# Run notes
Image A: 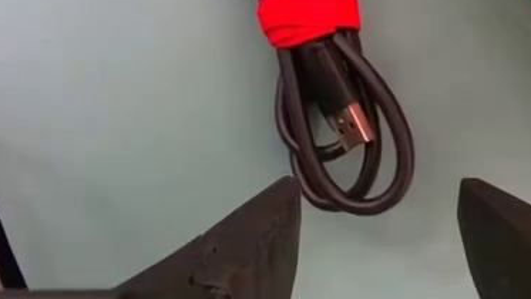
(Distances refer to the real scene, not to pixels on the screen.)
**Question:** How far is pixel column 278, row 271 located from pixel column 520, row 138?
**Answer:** approx. 0.128 m

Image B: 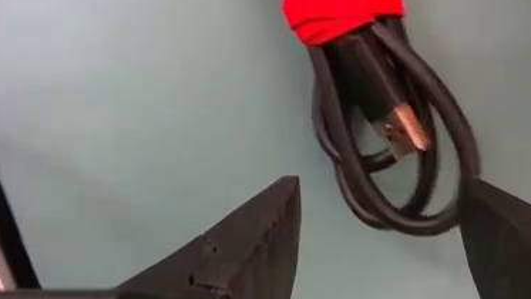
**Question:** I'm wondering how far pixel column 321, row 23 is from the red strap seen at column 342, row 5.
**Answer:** approx. 0.007 m

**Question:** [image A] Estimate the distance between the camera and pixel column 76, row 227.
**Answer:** approx. 0.179 m

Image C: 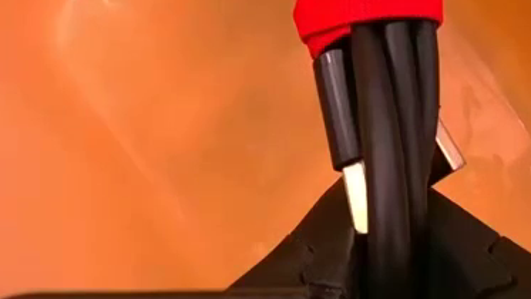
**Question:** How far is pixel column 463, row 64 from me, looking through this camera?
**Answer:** approx. 0.142 m

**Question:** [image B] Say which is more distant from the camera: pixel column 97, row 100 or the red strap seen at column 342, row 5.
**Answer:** pixel column 97, row 100

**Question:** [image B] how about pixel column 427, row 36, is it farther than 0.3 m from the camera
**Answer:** no

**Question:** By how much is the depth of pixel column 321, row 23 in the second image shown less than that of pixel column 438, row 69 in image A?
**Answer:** 0.050 m

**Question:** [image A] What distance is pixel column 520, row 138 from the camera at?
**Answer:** approx. 0.166 m

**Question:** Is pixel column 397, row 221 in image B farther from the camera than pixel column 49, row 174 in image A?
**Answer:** no

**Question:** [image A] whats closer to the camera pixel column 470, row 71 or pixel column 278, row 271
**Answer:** pixel column 278, row 271

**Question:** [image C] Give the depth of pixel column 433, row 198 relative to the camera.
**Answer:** approx. 0.087 m

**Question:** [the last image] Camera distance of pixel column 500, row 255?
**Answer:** approx. 0.065 m

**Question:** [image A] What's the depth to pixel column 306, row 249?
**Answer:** approx. 0.175 m

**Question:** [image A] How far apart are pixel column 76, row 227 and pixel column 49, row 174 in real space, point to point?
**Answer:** approx. 0.021 m

